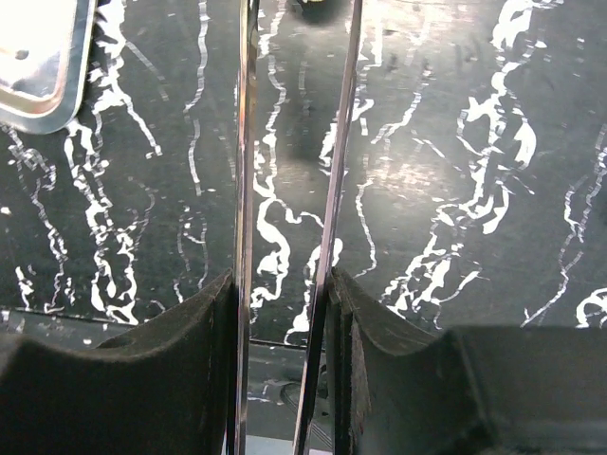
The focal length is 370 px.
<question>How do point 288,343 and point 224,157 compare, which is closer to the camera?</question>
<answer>point 224,157</answer>
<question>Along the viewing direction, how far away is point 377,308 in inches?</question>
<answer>3.8 inches</answer>
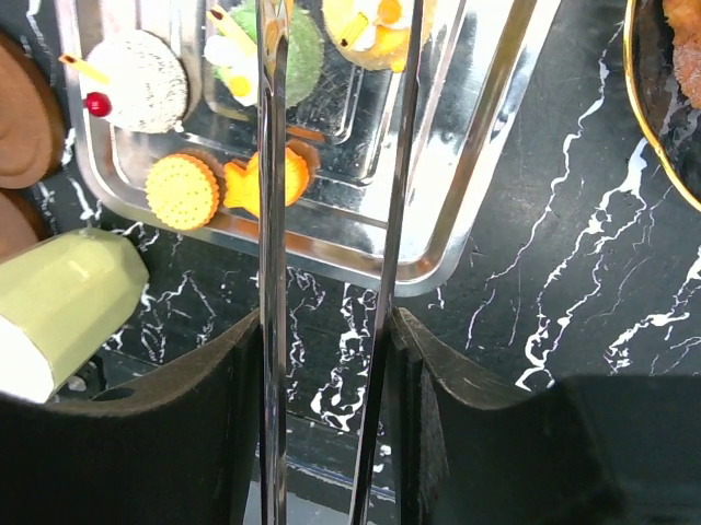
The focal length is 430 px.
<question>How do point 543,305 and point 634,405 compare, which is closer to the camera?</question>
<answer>point 634,405</answer>
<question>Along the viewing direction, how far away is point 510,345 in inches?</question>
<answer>11.9 inches</answer>
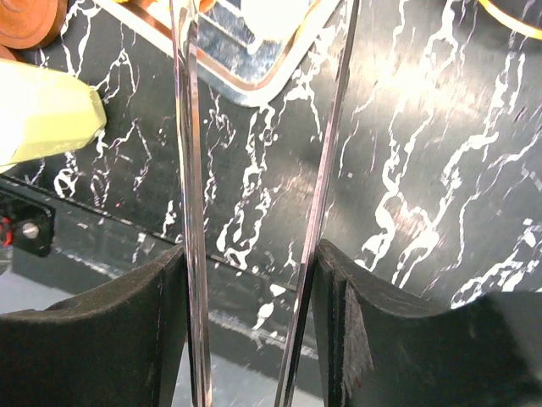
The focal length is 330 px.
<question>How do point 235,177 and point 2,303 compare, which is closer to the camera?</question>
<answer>point 235,177</answer>
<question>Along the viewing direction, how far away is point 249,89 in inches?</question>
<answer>12.1 inches</answer>
